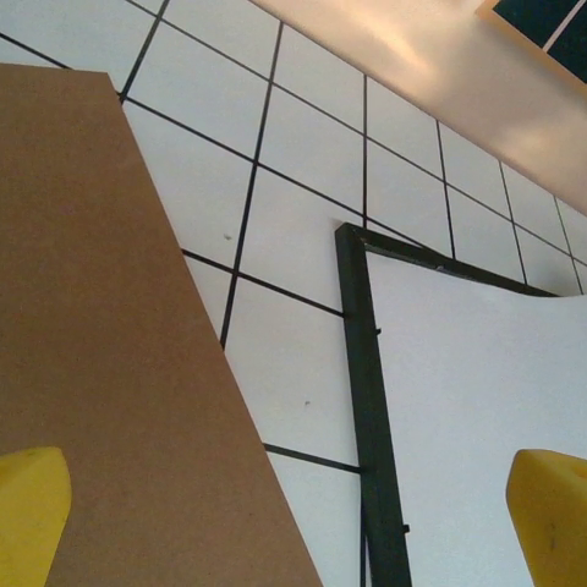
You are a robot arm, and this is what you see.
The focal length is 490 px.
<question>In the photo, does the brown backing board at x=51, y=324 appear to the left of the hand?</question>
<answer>Yes</answer>
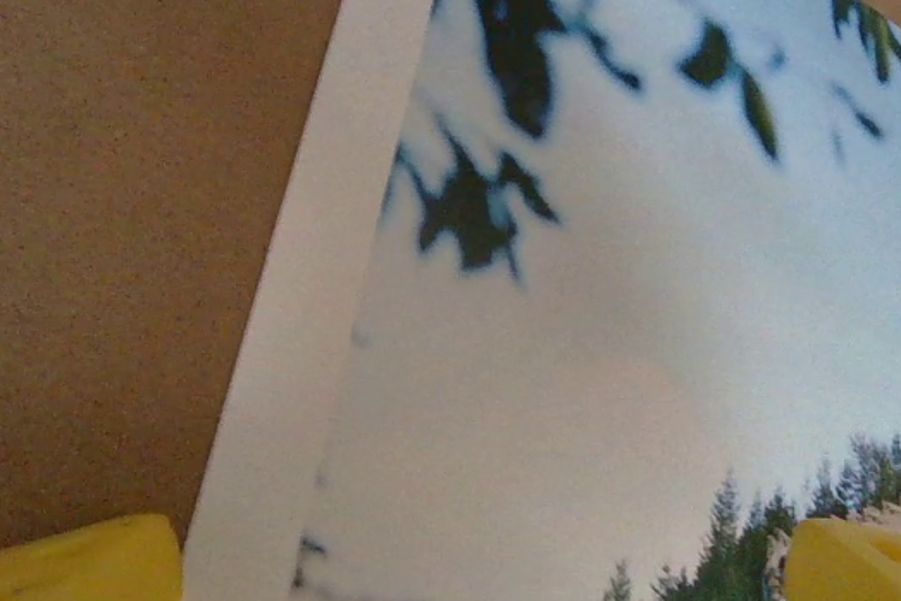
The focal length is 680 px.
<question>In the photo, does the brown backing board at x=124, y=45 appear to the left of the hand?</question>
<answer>Yes</answer>
